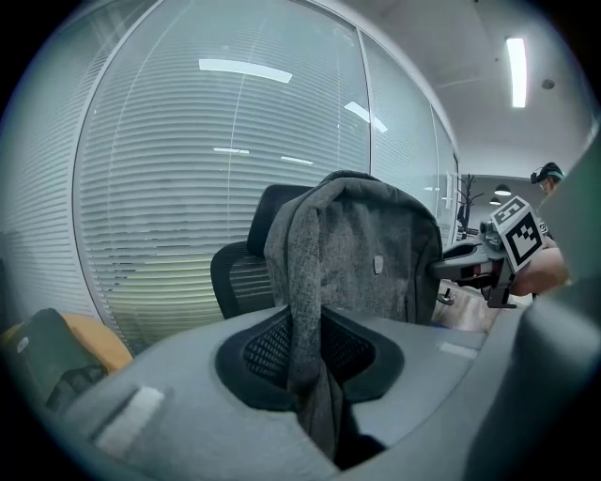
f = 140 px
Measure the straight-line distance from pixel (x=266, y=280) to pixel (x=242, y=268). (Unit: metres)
~0.065 m
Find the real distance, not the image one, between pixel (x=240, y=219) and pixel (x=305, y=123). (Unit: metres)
~0.376 m
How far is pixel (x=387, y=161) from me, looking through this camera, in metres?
~0.583 m
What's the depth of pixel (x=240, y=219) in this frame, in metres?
~0.382 m
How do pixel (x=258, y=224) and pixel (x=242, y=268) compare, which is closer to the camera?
Pixel (x=258, y=224)
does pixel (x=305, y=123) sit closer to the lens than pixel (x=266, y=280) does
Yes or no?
No
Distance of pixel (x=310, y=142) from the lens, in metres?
~0.417 m
